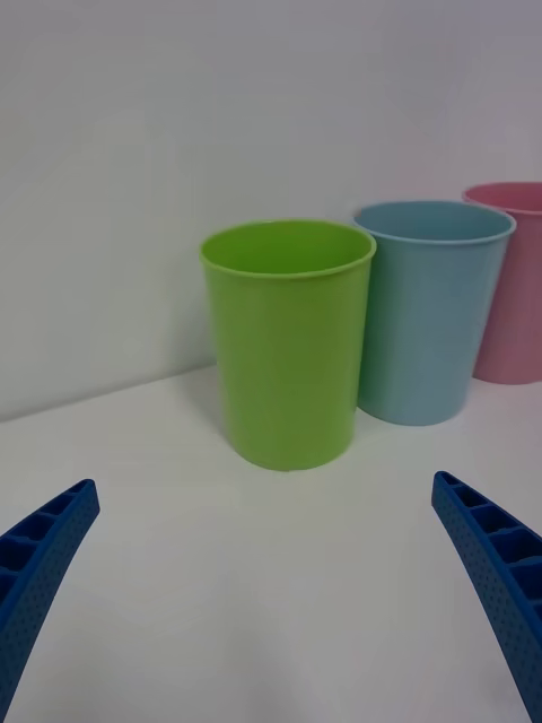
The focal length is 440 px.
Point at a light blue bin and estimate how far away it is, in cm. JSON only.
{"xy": [431, 287], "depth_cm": 42.0}
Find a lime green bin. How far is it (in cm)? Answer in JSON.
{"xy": [288, 322], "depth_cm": 36.9}
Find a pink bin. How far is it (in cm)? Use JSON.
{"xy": [513, 340], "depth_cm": 54.6}
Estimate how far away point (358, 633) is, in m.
0.325
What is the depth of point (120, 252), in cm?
52.5
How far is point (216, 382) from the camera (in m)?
0.610
